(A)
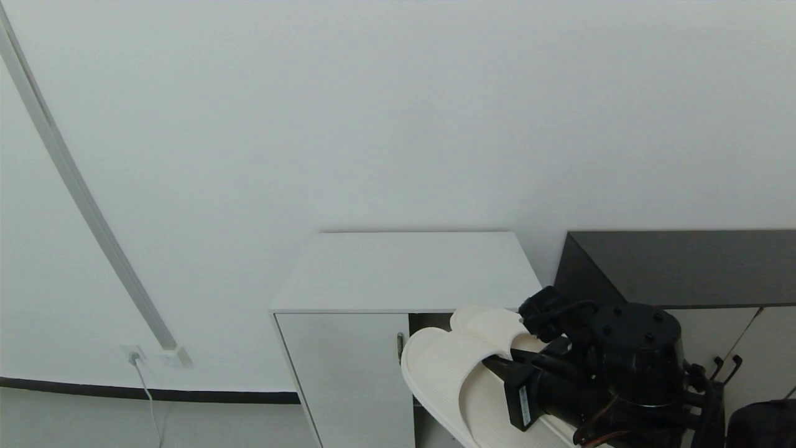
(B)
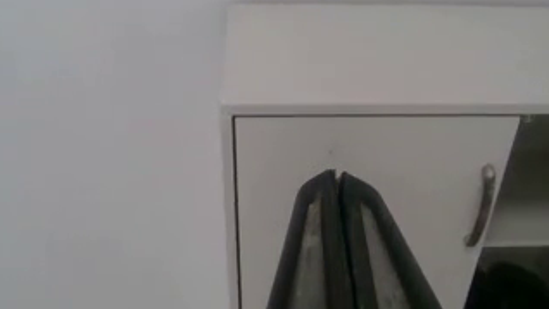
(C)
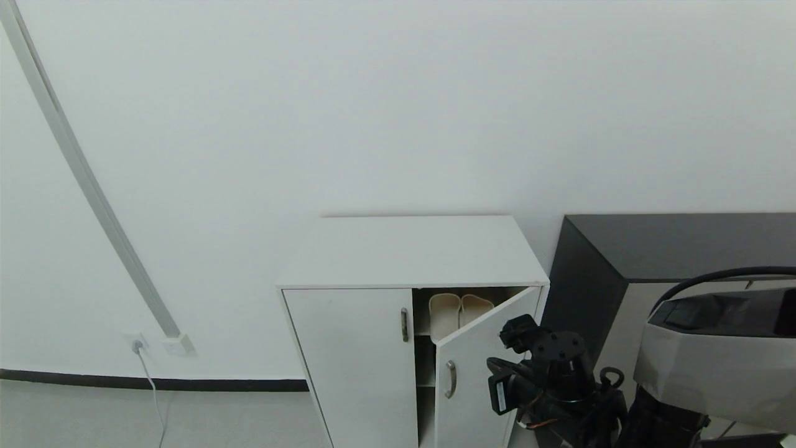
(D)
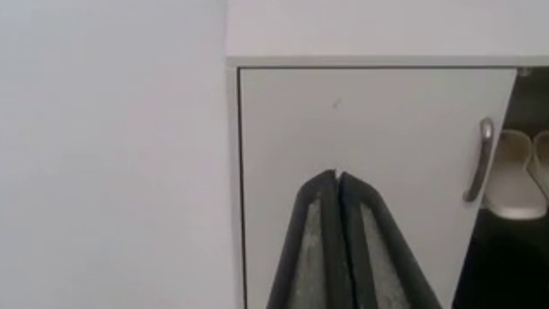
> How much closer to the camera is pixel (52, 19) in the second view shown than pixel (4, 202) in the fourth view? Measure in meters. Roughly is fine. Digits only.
0.17
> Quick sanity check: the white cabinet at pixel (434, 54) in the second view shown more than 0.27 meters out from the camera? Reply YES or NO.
YES
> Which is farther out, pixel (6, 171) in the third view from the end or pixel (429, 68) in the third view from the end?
pixel (6, 171) in the third view from the end
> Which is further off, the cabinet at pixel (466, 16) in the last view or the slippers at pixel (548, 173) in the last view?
slippers
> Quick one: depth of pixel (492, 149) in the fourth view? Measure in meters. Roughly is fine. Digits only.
0.55
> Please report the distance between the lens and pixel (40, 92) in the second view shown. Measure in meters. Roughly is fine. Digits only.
0.77
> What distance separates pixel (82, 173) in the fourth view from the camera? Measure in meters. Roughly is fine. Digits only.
0.88
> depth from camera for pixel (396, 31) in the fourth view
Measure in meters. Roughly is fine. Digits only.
0.54
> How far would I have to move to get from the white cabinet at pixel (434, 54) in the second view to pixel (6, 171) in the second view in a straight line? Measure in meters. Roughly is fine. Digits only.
0.62
